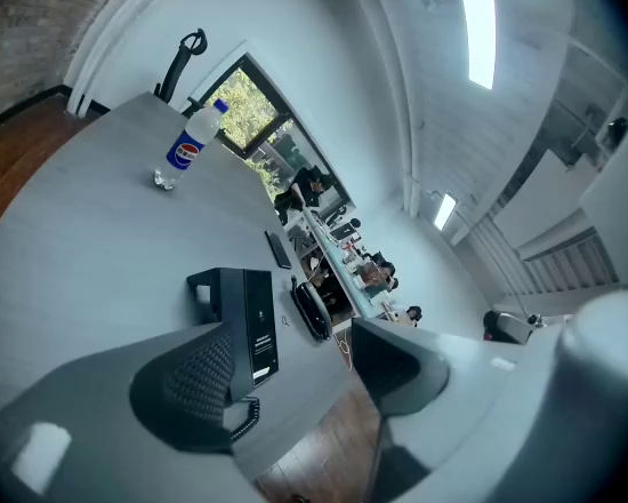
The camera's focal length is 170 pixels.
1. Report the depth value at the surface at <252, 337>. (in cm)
26.6
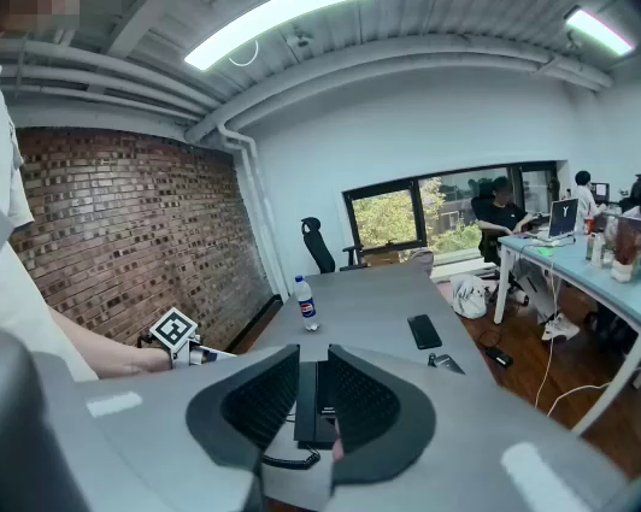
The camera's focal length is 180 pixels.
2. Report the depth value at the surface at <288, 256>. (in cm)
260.7
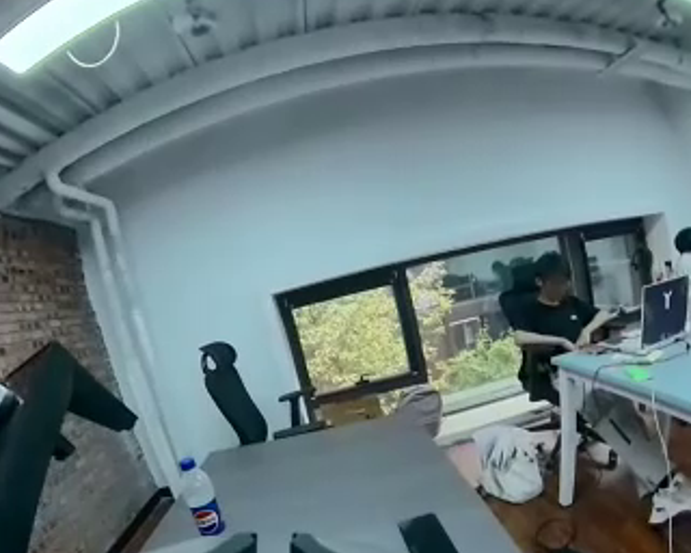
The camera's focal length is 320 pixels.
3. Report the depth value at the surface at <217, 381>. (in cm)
148.7
